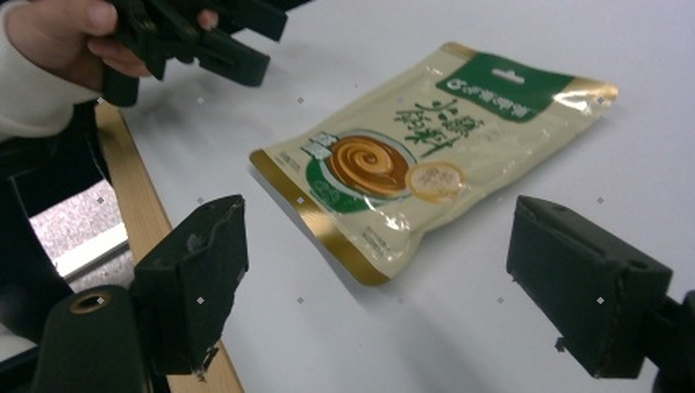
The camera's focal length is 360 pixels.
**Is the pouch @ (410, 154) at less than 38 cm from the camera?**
Yes

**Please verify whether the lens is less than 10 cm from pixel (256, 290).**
No

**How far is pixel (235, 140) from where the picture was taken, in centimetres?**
26.3 cm

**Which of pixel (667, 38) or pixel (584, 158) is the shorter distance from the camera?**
Pixel (584, 158)

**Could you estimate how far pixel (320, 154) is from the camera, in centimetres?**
21.6 cm

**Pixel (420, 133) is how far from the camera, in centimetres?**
21.2 cm

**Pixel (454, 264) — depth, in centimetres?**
16.7 cm

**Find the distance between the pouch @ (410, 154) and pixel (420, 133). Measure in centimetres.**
2.1 cm

